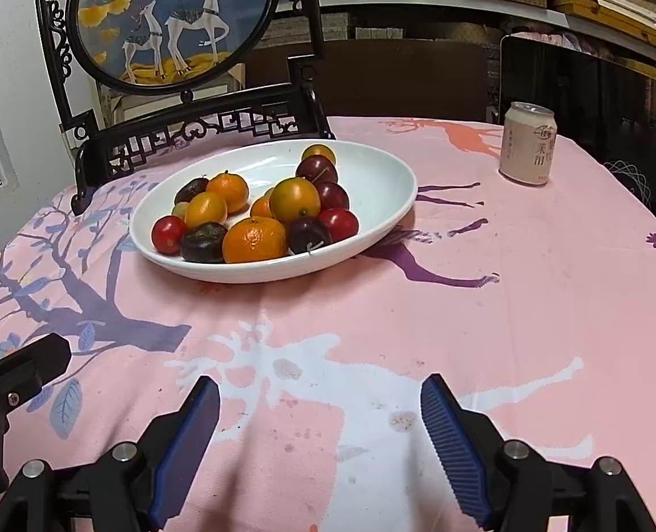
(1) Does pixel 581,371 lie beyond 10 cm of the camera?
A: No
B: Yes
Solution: B
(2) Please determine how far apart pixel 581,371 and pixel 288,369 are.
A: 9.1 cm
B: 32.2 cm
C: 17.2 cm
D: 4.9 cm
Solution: C
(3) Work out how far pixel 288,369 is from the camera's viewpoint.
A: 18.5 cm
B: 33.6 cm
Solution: A
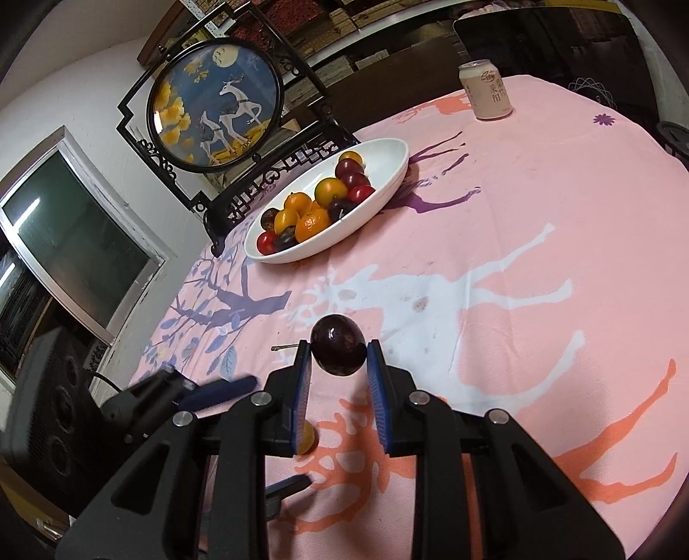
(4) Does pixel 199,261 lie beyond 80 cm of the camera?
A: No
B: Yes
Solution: A
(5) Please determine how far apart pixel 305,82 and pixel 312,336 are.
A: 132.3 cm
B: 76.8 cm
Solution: A
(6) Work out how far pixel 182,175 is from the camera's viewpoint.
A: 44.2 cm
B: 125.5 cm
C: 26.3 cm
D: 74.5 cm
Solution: B
